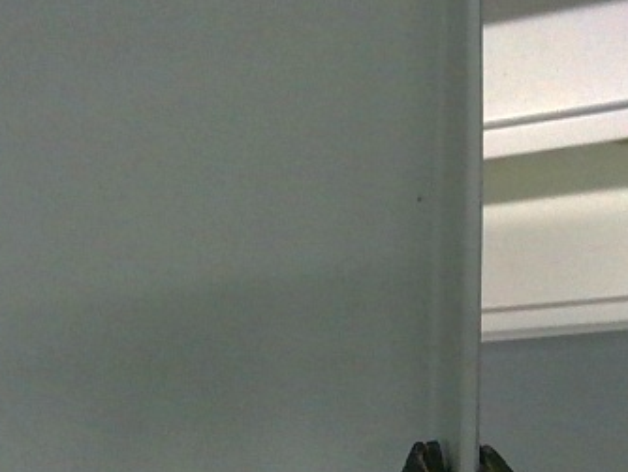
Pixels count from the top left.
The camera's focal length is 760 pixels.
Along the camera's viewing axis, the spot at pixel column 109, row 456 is 4.8 in out.
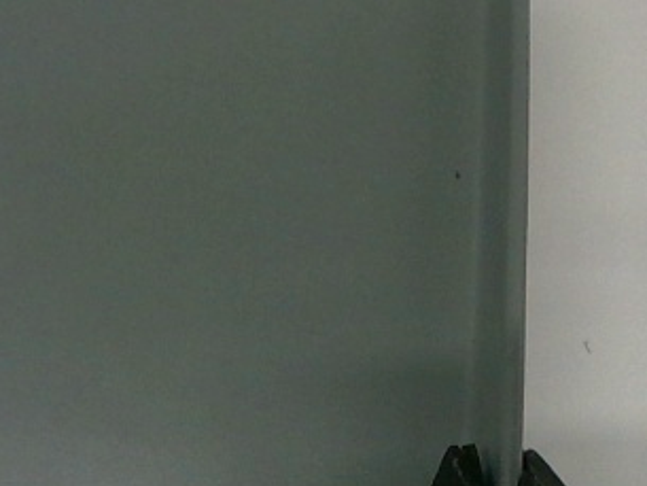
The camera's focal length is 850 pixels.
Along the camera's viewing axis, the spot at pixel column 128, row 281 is 5.4 in out.
